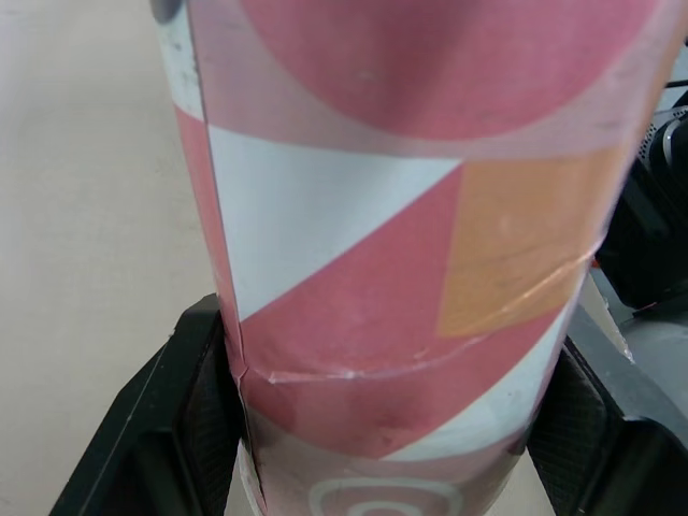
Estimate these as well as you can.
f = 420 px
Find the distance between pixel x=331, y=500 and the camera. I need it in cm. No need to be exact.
roughly 7 centimeters

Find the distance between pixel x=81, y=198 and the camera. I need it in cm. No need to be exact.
roughly 15 centimeters

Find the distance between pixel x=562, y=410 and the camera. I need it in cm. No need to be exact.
roughly 7 centimeters

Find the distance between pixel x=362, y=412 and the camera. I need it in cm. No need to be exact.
roughly 6 centimeters

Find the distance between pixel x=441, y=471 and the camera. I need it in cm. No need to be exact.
roughly 6 centimeters

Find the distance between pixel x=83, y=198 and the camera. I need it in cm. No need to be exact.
roughly 15 centimeters

